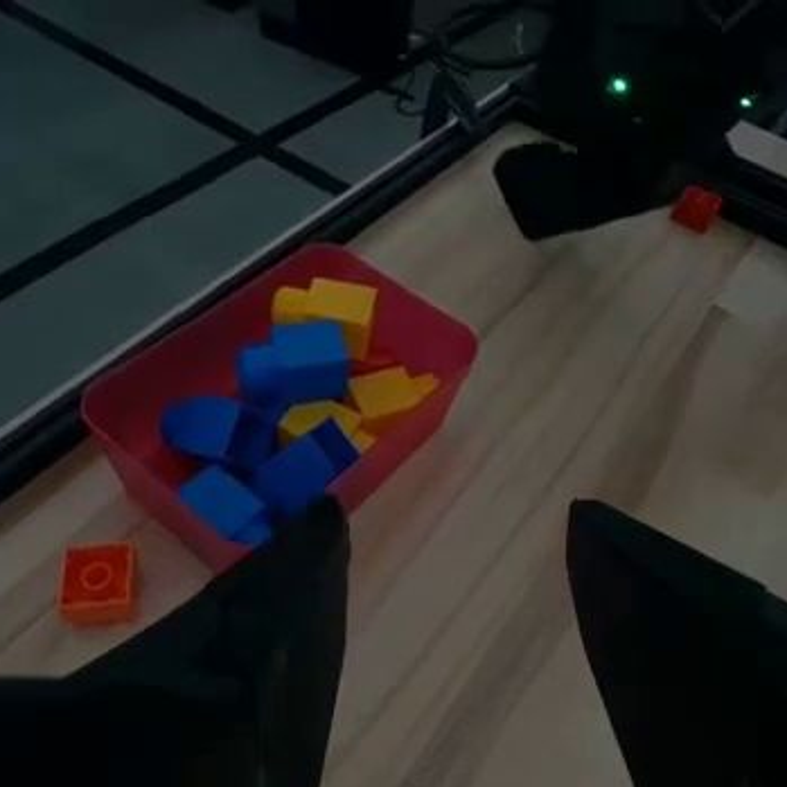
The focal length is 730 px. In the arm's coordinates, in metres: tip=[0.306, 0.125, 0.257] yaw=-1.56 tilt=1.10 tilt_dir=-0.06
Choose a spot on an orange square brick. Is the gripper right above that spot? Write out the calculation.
Orange square brick: at (98, 580)
Spot straight below the gripper: below the picture
Gap right in the picture ≈ -0.125 m
Gap up in the picture ≈ 0.118 m
Picture right, in the arm's axes = (cos(yaw), sin(yaw)) = (cos(-1.56), sin(-1.56)) = (0.011, -1.000)
Picture up, in the arm's axes = (-sin(yaw), cos(yaw)) = (1.000, 0.011)
Move = gap right · picture right + gap up · picture up = -0.125 · (0.011, -1.000) + 0.118 · (1.000, 0.011) = (0.117, 0.126) m
Goal = tip + move = (0.306, 0.125) + (0.117, 0.126) = (0.423, 0.251) m
Distance to move = √(0.117² + 0.126²) = 0.172 m
Lined up (within 0.02 m)? 0.172 ≥ 0.02, so no
